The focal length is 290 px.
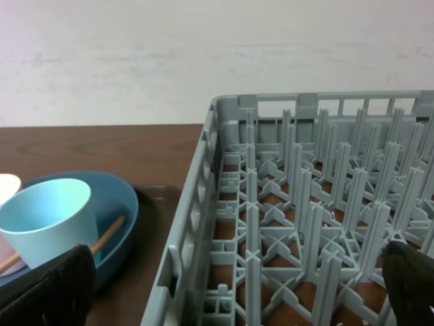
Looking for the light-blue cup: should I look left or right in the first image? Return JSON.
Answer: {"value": "left"}
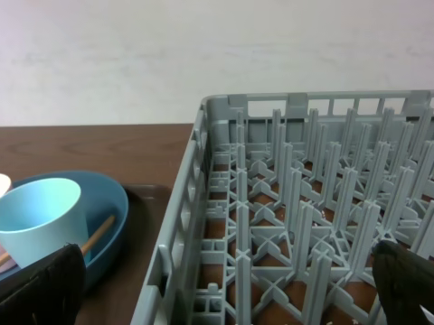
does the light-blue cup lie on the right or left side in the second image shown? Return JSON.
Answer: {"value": "left"}
